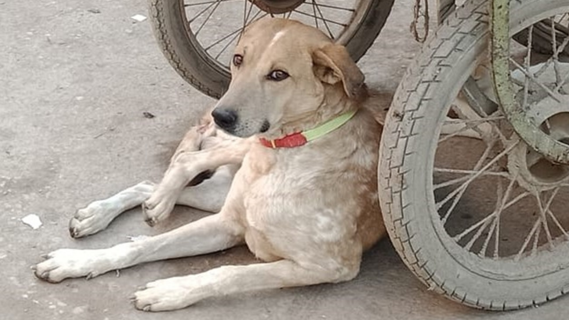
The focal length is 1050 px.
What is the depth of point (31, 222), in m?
3.43
